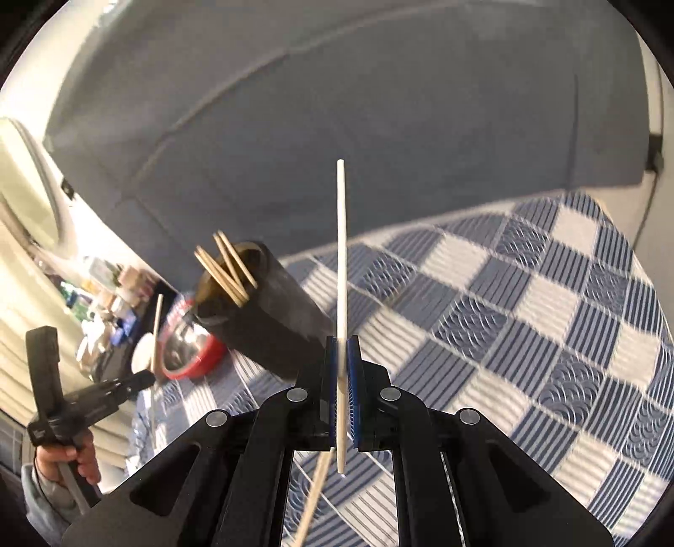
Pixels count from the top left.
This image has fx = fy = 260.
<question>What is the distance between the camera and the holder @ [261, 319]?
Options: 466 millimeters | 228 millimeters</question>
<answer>228 millimeters</answer>
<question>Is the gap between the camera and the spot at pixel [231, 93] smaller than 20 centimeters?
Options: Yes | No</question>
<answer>No</answer>
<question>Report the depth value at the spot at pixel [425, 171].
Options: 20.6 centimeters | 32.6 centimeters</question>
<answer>32.6 centimeters</answer>
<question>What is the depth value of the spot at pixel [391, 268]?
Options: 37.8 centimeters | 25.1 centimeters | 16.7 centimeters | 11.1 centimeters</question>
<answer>37.8 centimeters</answer>
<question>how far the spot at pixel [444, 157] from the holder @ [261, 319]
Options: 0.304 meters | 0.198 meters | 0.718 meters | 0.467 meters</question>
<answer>0.304 meters</answer>
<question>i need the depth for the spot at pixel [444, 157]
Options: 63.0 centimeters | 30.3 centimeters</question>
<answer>30.3 centimeters</answer>
